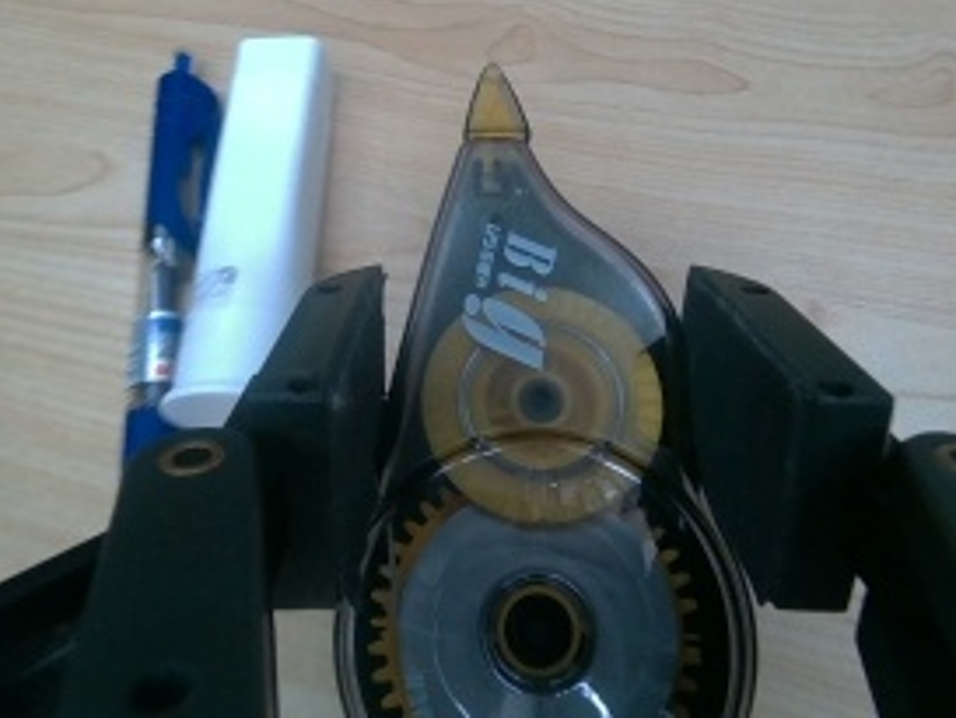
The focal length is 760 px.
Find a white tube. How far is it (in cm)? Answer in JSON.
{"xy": [264, 208], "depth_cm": 15.0}
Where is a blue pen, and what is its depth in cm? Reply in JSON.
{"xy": [187, 110], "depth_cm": 17.9}
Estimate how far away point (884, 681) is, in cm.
6.6
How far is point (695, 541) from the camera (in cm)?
8.3
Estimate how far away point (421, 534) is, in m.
0.09
